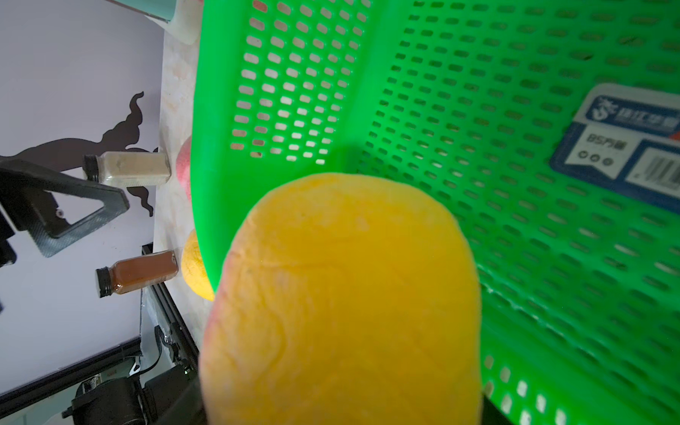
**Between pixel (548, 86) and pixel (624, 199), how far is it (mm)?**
About 52mm.

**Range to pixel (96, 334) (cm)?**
About 65.6cm.

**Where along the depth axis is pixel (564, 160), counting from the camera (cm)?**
About 11.5cm.

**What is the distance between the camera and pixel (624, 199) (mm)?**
About 106mm.

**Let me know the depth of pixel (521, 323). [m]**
About 0.133m.

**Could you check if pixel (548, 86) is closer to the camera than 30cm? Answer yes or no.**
Yes.

